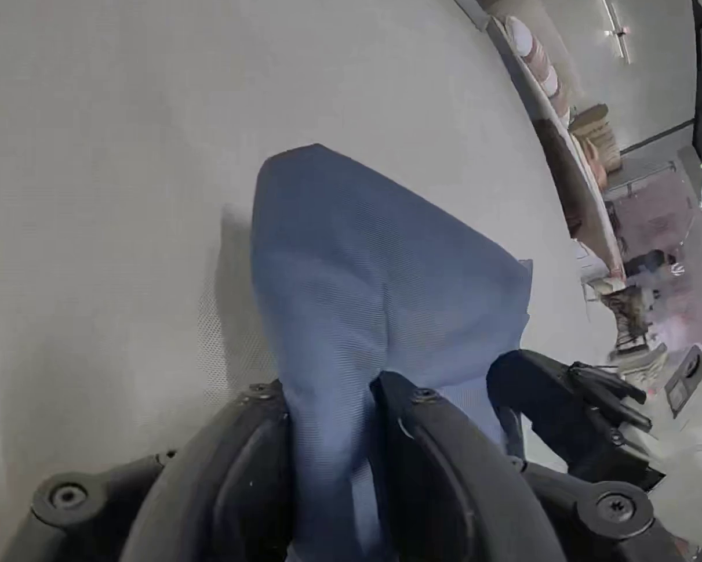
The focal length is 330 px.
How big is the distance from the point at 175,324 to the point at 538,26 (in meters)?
3.45

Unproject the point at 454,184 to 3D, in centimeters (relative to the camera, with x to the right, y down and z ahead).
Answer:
(10.3, -9.4, 30.6)

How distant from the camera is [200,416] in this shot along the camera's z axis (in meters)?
0.11

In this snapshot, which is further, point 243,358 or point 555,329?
point 555,329

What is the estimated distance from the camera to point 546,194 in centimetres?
66.6

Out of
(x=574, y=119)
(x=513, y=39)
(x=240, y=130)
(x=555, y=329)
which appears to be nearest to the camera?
(x=240, y=130)

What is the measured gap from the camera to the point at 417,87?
313 mm

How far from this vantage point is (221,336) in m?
0.13

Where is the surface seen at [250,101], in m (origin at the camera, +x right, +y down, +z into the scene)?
(-0.057, -0.099, 0.159)

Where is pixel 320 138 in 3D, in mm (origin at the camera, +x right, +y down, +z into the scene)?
(-19, -88, 191)

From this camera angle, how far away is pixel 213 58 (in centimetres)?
14.6

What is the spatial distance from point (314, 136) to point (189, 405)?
6.33 inches

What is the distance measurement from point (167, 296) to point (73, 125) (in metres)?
0.08

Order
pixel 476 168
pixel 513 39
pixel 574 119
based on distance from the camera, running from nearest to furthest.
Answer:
1. pixel 476 168
2. pixel 513 39
3. pixel 574 119

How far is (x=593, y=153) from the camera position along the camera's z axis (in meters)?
3.59

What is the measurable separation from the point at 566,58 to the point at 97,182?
3879 millimetres

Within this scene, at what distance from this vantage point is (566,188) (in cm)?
148.6

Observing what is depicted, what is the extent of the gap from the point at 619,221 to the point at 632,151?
6.528ft

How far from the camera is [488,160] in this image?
409 mm

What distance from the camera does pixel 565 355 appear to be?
1.533 feet

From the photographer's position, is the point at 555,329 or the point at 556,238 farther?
the point at 556,238

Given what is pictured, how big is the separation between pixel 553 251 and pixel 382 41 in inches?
19.38

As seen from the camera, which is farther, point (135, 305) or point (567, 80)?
point (567, 80)
